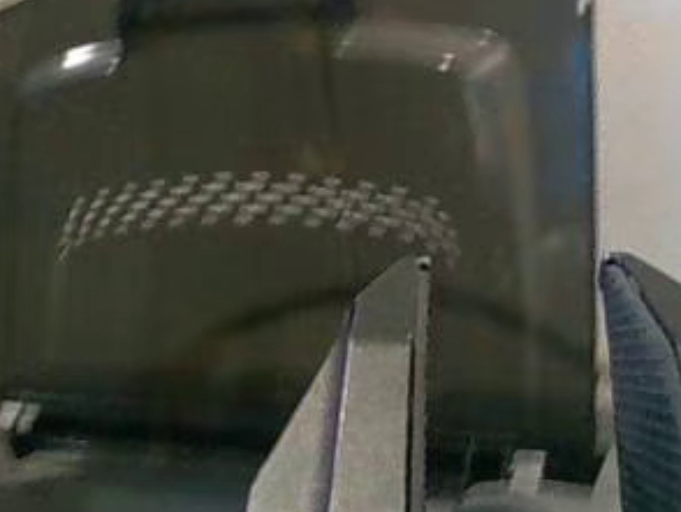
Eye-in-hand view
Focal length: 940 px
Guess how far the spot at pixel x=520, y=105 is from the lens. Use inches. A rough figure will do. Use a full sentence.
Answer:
Looking through the camera, the spot at pixel x=520, y=105 is about 19 in away.
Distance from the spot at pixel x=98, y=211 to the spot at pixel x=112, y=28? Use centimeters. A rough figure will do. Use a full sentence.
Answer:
The estimated distance from the spot at pixel x=98, y=211 to the spot at pixel x=112, y=28 is 11 cm.
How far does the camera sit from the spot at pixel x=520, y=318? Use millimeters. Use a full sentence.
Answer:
The spot at pixel x=520, y=318 sits 474 mm from the camera.
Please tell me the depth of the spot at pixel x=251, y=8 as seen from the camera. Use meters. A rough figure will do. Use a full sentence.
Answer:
From the viewpoint of this photo, the spot at pixel x=251, y=8 is 0.53 m away.
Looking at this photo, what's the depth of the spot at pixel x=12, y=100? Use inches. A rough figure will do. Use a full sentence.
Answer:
The spot at pixel x=12, y=100 is at a depth of 24 in.
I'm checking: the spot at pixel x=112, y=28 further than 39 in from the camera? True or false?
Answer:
false
